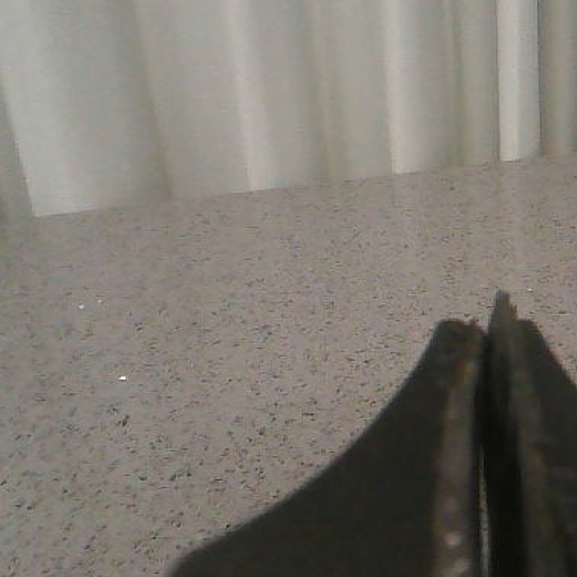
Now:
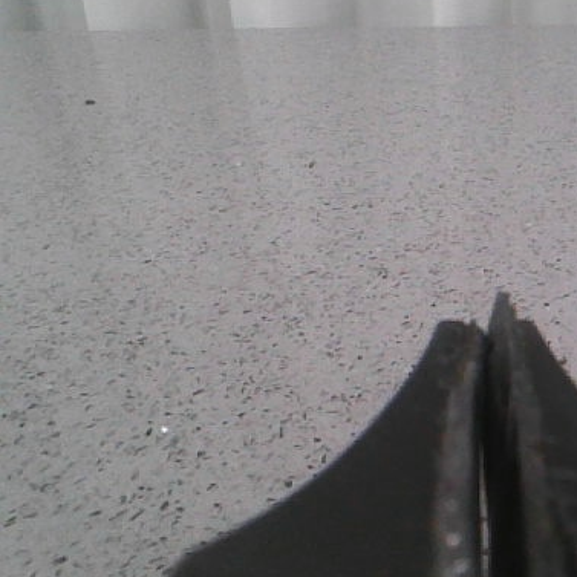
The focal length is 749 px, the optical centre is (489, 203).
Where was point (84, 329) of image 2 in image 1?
out of view
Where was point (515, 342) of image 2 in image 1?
on the gripper
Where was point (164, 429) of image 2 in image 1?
out of view
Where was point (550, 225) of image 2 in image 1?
hidden
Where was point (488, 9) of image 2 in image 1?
[306, 169]
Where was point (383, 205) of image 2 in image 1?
[204, 473]
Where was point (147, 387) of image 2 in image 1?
out of view
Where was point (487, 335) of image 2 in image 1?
on the gripper
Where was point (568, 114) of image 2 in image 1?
[386, 309]
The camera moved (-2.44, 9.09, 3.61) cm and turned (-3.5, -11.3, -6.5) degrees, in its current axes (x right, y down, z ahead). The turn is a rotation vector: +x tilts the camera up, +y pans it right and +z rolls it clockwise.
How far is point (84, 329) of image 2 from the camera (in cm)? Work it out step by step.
Match in image 1: out of view, so can't triangulate
Depth by eye: about 25.9 cm
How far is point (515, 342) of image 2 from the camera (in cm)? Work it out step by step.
Match in image 1: it moves with the camera, so can't triangulate
Depth by eye: about 10.7 cm
